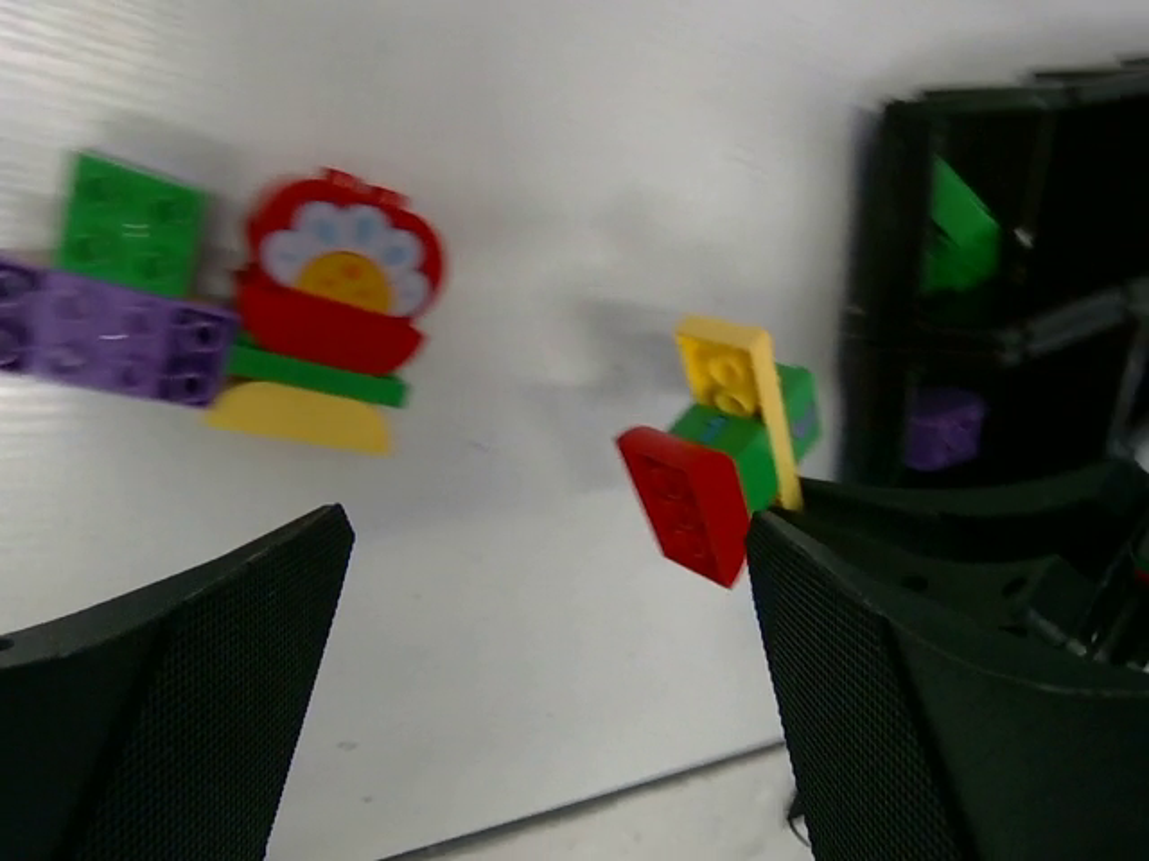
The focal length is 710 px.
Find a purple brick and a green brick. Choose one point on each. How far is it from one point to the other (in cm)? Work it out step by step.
Purple brick: pixel (947, 417), depth ~ 42.2 cm
Green brick: pixel (133, 223), depth ~ 18.8 cm
Gap across the image ~ 34.8 cm
Depth gap = 42.2 - 18.8 = 23.4 cm
Distance = sqrt(gap across the image**2 + depth gap**2) = sqrt(34.8**2 + 23.4**2) = 41.9 cm
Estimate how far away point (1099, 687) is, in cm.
5.7
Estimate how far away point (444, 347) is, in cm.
29.0
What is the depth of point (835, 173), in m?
0.37
